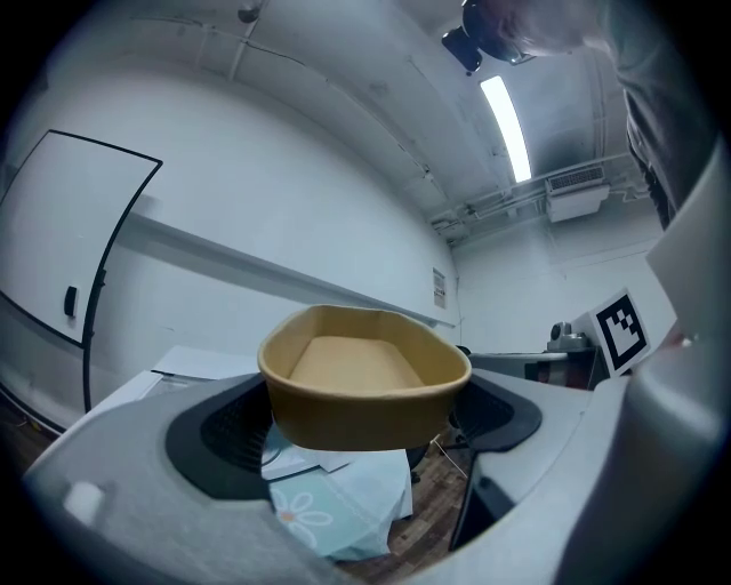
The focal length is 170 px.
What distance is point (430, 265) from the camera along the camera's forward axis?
7.754ft

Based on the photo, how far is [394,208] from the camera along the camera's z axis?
1.991 meters

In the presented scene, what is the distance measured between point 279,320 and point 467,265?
10.280 ft

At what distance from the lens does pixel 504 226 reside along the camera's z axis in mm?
2425

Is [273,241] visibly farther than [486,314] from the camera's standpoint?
No

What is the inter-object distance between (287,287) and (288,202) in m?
0.592

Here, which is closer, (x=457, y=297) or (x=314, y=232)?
(x=314, y=232)

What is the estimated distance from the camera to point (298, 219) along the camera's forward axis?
43.53 inches

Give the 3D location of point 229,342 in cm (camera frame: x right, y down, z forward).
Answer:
(-78.5, 29.9, 82.5)

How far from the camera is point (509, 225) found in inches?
92.68

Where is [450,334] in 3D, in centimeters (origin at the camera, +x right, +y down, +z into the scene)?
(140.4, 71.4, 260.6)

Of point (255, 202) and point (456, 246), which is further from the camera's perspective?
point (456, 246)

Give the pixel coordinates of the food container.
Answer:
(367, 387)

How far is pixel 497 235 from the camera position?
2.552m

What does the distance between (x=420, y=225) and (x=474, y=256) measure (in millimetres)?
1288

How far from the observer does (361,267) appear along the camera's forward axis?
1445 millimetres

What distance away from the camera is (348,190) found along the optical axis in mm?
1495

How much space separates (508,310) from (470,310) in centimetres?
64.0
